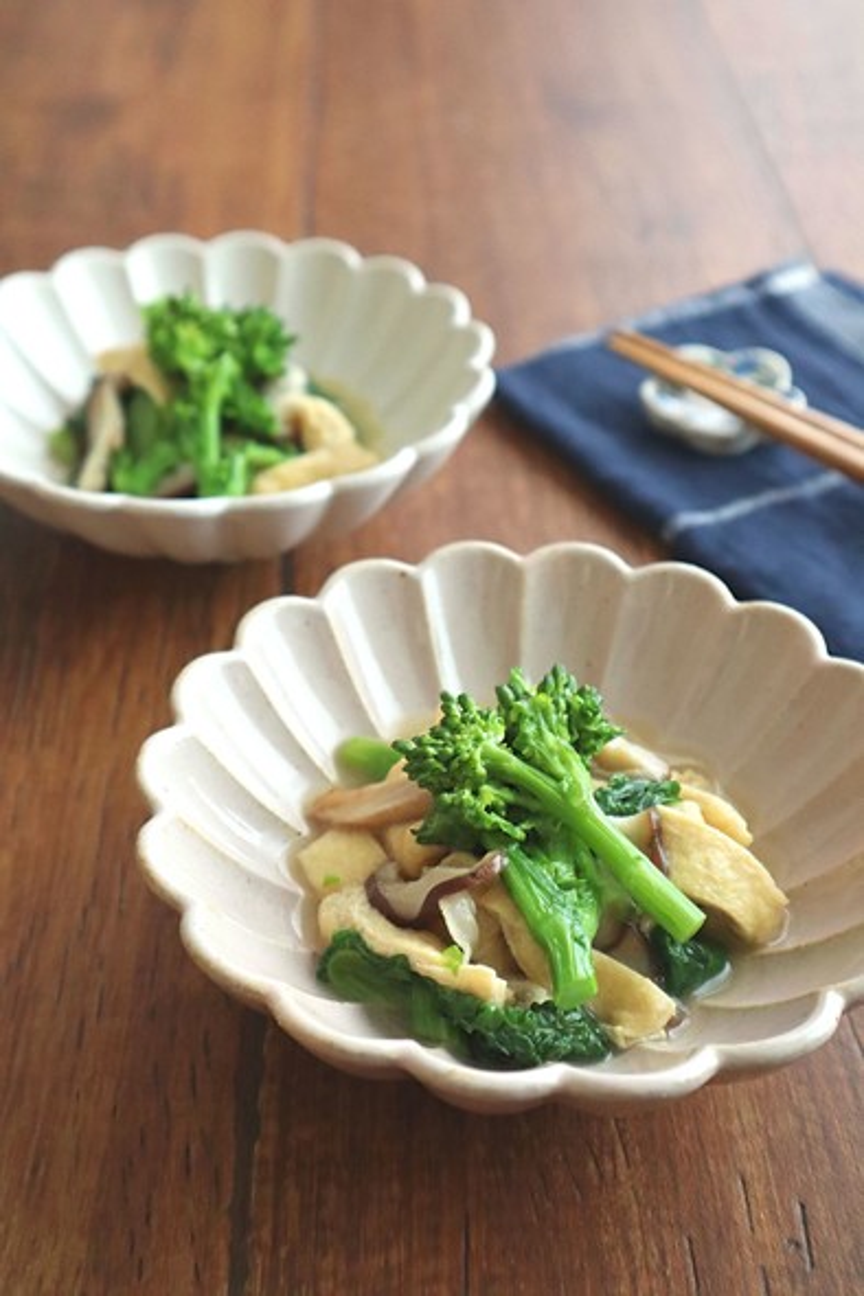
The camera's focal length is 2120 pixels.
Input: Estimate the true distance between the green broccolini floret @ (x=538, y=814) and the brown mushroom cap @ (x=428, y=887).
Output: 27 millimetres
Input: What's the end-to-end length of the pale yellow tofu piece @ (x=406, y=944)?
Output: 41 millimetres
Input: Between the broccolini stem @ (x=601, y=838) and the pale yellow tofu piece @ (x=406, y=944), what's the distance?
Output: 45 millimetres
